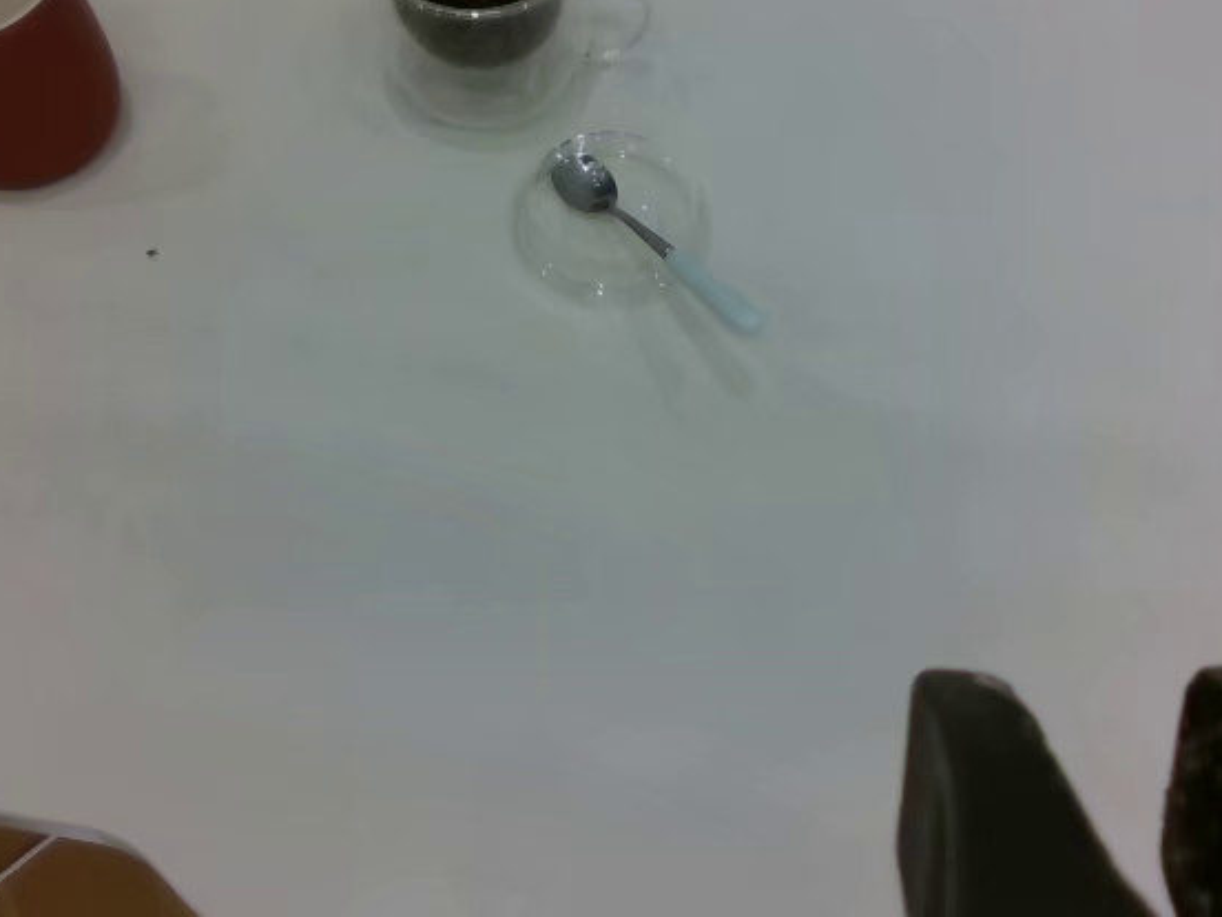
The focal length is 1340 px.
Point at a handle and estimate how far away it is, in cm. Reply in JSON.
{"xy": [720, 297], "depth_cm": 56.9}
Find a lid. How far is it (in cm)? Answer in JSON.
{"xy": [583, 253], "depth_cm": 58.2}
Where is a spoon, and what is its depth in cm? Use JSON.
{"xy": [583, 180], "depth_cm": 60.0}
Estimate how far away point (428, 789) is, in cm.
46.1
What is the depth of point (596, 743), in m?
0.471
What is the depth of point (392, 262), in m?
0.578
